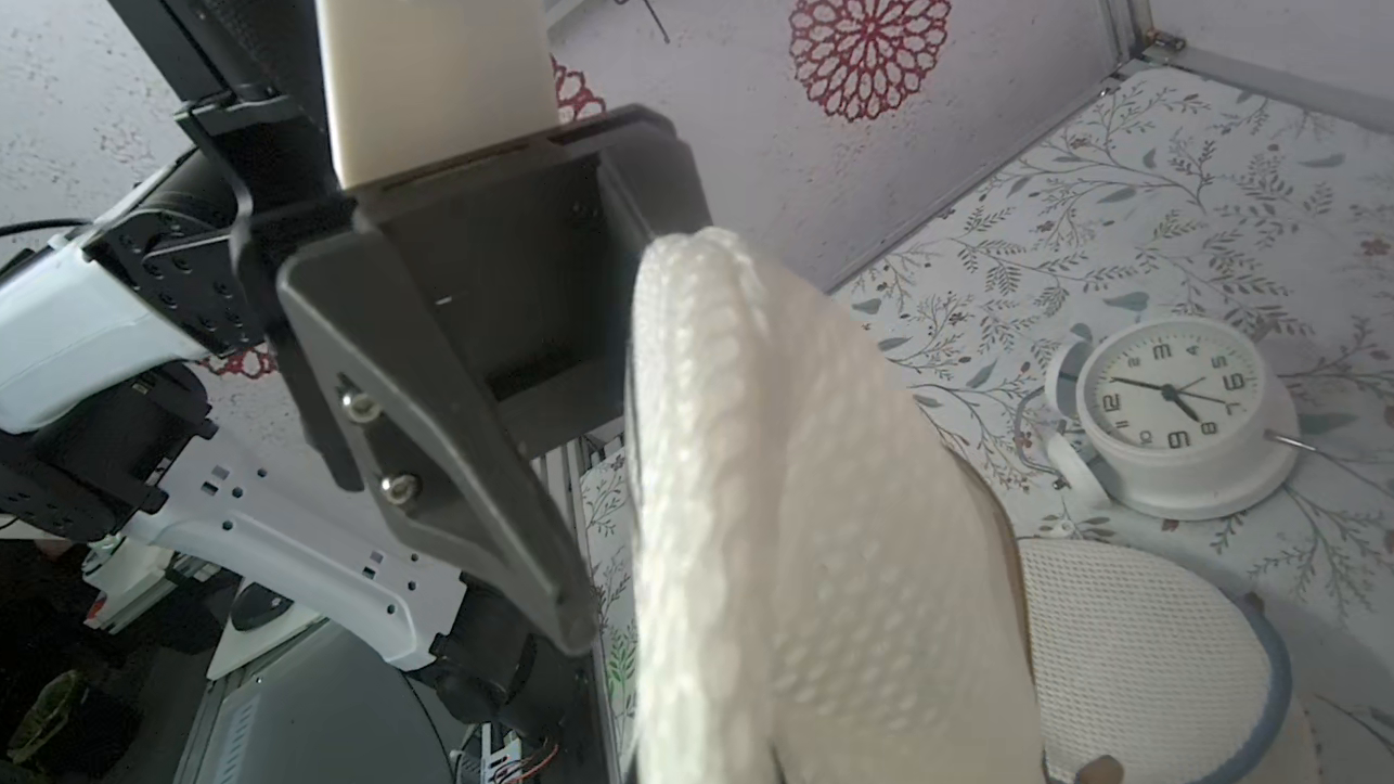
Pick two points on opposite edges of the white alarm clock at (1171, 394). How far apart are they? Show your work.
Physical size ≈ 12.0 cm
Opposite edges: (1170, 317), (1175, 518)
Apparent size = √((1175 - 1170)² + (518 - 317)²) = 201 px
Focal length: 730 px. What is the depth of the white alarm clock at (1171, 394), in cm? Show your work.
Depth = focal length × physical size / apparent size = 730 × 12.0 / 201 = 43.6 cm
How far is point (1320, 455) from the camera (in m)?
0.420
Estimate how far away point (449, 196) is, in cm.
15.0
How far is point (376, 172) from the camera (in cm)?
15.9
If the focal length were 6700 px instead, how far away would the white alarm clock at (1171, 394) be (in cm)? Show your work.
Depth = focal length × physical size / apparent size = 6700 × 12.0 / 201 = 400.0 cm
